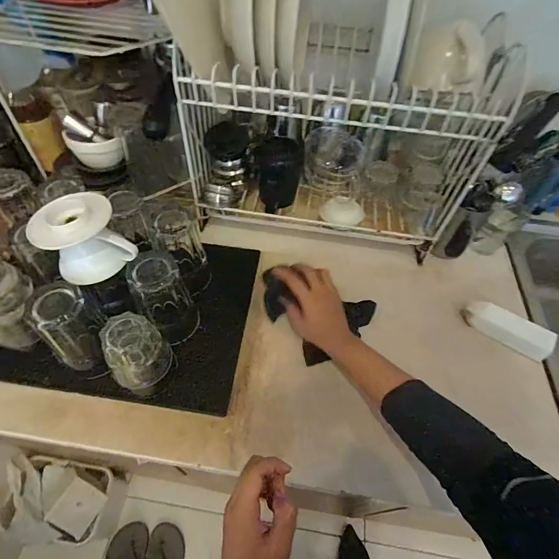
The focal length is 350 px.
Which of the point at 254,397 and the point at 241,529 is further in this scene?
the point at 254,397

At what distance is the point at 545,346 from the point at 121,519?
1.241m

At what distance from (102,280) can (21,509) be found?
0.853 meters

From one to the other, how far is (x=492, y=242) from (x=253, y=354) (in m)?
0.487

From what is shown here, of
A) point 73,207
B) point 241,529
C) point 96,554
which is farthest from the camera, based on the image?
point 96,554

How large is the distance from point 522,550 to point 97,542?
118.9cm

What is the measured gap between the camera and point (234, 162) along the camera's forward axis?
62.8 cm

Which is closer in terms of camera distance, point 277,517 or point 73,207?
point 277,517

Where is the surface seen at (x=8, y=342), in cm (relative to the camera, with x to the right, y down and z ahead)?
(-35.9, 8.3, 46.4)

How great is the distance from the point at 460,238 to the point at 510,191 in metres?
0.096

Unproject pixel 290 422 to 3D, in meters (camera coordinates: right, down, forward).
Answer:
(0.016, 0.196, 0.484)

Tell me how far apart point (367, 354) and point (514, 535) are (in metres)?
0.227

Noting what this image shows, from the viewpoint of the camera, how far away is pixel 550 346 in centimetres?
52.1

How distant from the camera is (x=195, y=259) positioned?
1.822 feet

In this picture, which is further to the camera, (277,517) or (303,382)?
(303,382)

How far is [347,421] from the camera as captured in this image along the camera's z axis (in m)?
0.489

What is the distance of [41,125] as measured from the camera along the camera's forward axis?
25.34 inches

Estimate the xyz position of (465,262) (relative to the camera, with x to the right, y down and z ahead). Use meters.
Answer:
(0.344, -0.031, 0.661)

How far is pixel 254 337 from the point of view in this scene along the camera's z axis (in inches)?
21.52

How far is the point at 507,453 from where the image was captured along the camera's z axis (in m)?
0.342

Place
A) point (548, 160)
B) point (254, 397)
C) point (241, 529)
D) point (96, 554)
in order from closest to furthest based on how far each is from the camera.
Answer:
point (241, 529) → point (254, 397) → point (548, 160) → point (96, 554)

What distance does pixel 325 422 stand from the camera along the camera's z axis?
0.489 m

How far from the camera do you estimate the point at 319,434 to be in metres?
0.479
